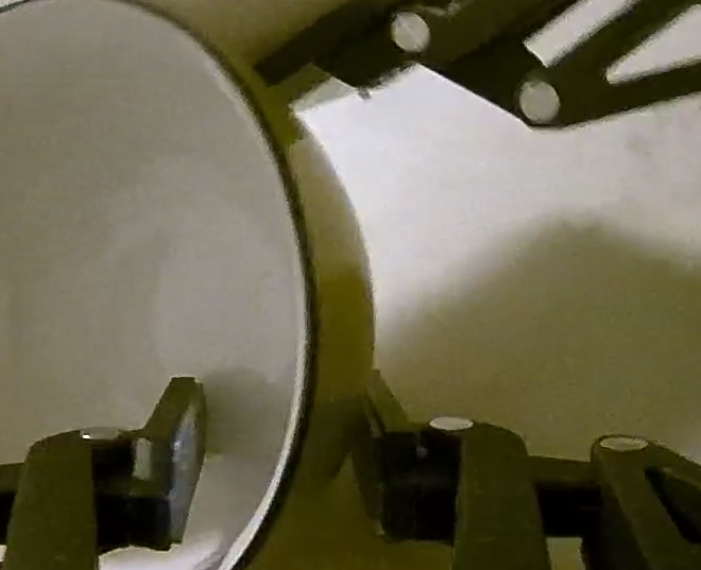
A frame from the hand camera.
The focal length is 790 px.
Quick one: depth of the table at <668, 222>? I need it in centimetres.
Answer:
21.9 cm
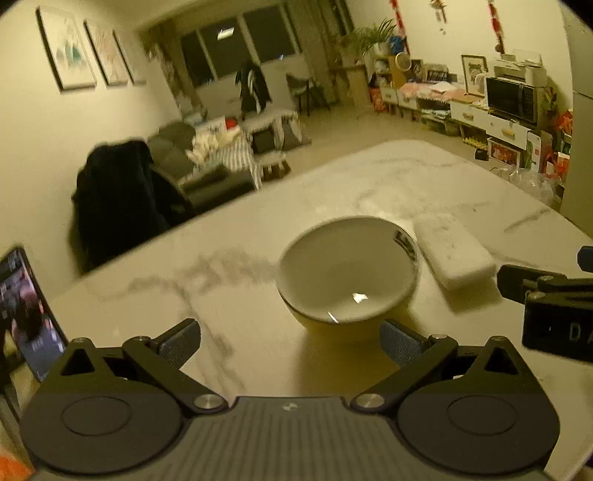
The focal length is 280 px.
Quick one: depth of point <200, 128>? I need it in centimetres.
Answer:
259.7 cm
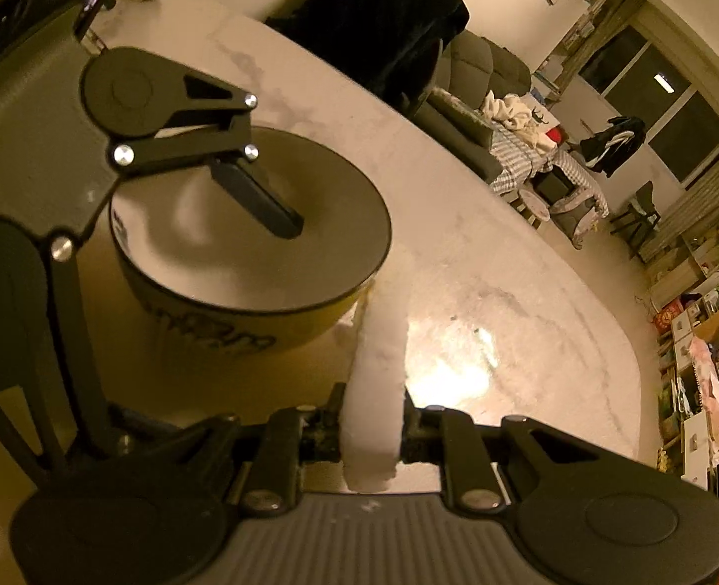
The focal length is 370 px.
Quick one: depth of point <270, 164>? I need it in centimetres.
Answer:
18.9 cm
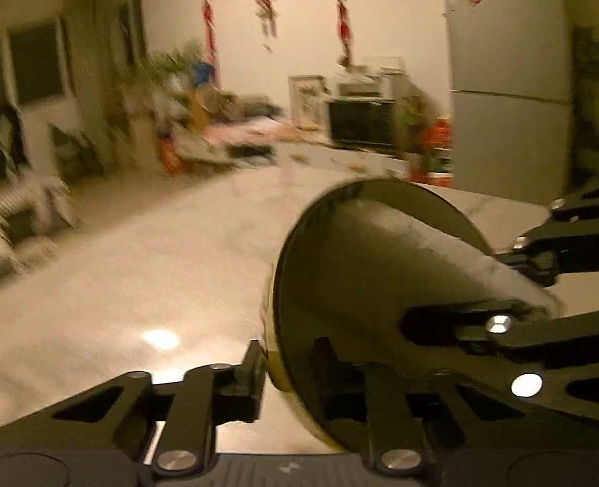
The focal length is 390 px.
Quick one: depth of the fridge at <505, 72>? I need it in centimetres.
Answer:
126.4 cm
